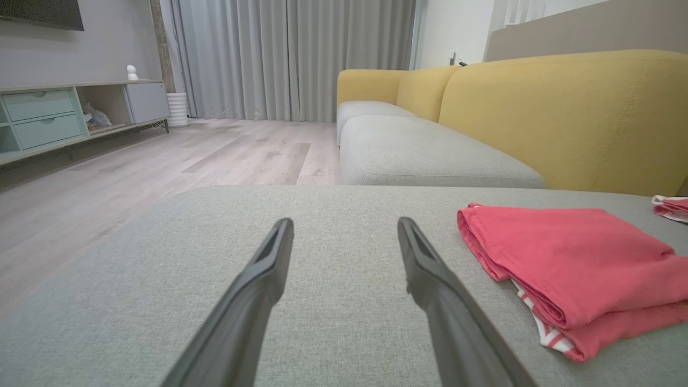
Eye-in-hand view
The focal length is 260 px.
How far is the surface at <483, 104> from me, looking through this camera (millimetres)? Answer: 1147 millimeters
What's the depth of the surface at <66, 71> in this frame (millimetres)? Answer: 1820 millimeters
how far is it the surface at <409, 123> to the surface at <604, 94>
Measure in millimetres. Answer: 716 millimeters
Distance between the surface at <234, 233> and the surface at <66, 71> please
Measure in millimetres. Answer: 2650 millimeters
What's the camera depth reading for the surface at <255, 196> (millimetres)? Answer: 425 millimeters
Guess how far the surface at <234, 233> is from the lens. Measure in millimetres. Answer: 317 millimeters
So how far away from us is the surface at <604, 94> in this picture (millimetres)? Answer: 617 millimeters
Could you tell me how far apart the surface at <255, 196> and the surface at <483, 104> really are (millimetres)? Answer: 1134 millimeters
